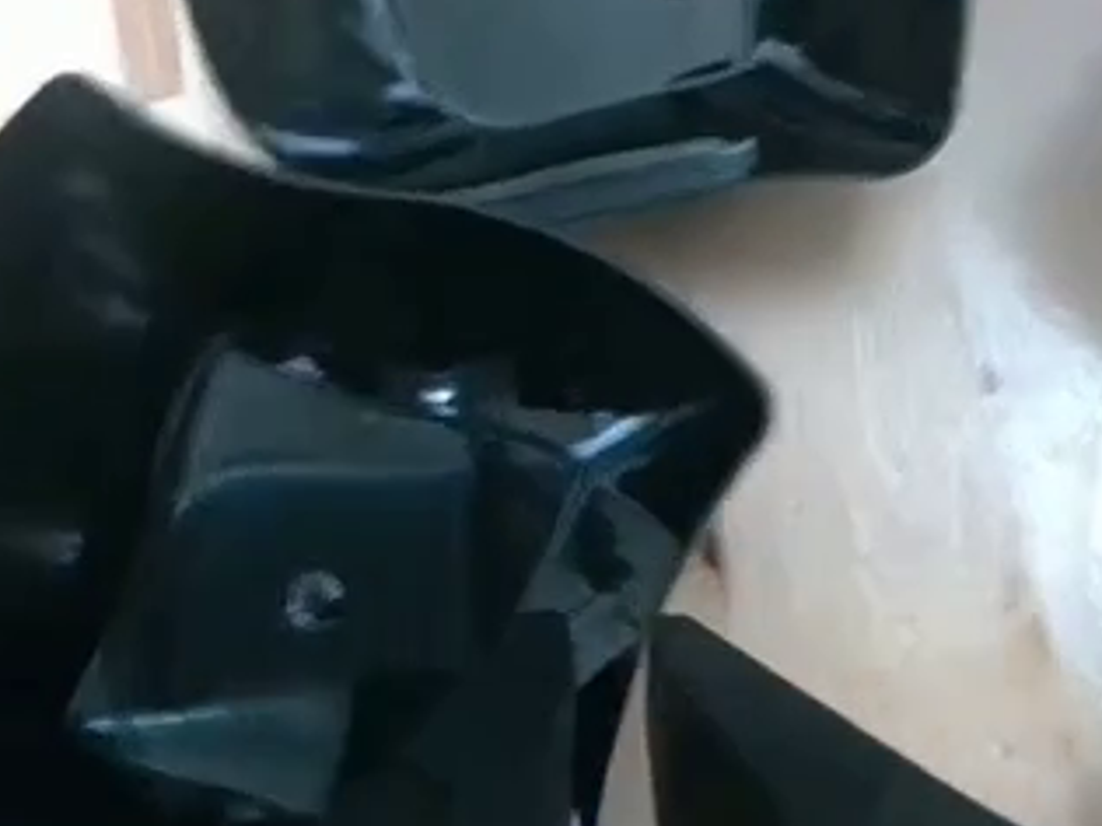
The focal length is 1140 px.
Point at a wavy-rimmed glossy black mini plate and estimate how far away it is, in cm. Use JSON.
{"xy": [551, 22], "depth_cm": 14.5}
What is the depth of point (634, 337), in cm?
14.2
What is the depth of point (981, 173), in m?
0.136
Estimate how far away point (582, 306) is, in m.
0.143
